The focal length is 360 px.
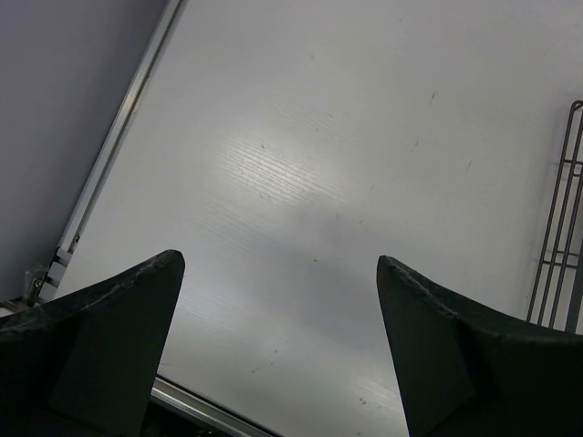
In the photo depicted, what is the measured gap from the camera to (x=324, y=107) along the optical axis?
404 millimetres

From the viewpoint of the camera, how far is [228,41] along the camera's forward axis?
16.03 inches

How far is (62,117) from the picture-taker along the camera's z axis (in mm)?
374

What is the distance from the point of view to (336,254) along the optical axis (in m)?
0.410

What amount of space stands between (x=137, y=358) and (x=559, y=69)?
0.483 metres

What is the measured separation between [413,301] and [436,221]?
0.326 meters

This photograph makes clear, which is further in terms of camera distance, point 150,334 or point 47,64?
point 47,64

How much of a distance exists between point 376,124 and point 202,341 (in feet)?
1.059

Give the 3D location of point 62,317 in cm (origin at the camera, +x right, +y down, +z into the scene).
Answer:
(-5.1, 2.2, 7.8)

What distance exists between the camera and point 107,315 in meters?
0.091

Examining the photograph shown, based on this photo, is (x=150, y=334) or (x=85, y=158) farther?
(x=85, y=158)

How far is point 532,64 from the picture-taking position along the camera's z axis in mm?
388

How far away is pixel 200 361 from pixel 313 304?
0.153 metres

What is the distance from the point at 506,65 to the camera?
0.389m

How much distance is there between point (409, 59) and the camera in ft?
1.298

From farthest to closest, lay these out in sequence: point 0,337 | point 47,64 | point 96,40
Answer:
point 96,40 > point 47,64 > point 0,337

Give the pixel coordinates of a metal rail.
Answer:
[109,154]

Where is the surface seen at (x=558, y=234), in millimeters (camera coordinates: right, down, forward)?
(295, 17, 391)
